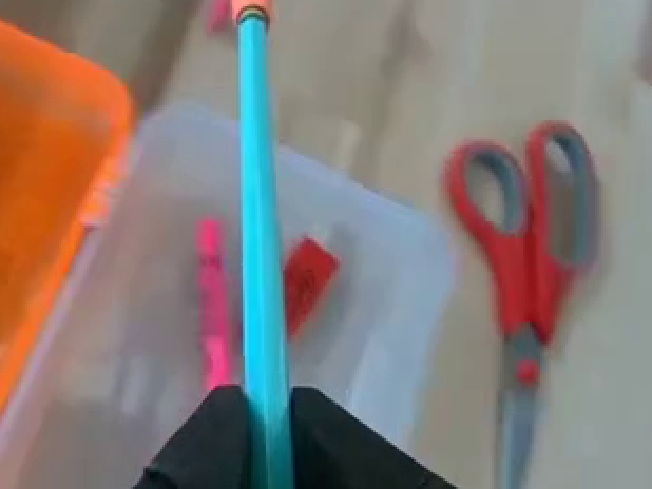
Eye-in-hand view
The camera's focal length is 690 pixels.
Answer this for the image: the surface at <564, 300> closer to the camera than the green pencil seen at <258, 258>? No.
